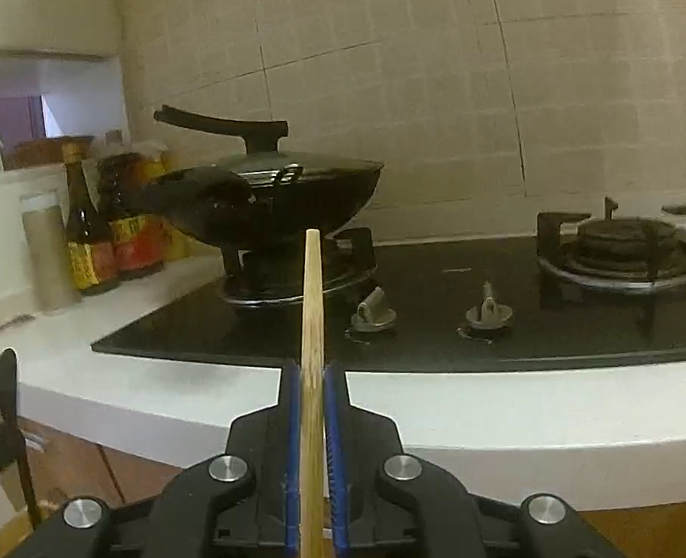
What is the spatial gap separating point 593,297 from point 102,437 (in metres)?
0.47

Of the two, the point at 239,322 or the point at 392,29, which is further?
the point at 392,29

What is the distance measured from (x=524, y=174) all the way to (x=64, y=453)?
2.578 ft

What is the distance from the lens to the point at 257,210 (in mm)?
476

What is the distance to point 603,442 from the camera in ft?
0.70

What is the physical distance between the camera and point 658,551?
233 millimetres

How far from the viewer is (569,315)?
368mm

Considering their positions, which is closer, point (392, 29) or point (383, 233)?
point (392, 29)

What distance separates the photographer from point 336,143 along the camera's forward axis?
829 millimetres

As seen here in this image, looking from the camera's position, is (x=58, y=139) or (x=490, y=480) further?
(x=58, y=139)

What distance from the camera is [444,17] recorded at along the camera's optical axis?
695 mm

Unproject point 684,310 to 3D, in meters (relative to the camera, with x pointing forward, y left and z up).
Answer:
(0.325, -0.300, -0.030)

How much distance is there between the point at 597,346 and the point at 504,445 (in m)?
0.13

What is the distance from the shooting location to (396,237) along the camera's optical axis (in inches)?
33.12

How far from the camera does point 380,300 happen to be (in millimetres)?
412

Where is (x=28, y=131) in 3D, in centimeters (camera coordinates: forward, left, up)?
(106.0, 89.7, 42.2)

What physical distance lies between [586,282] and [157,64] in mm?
945
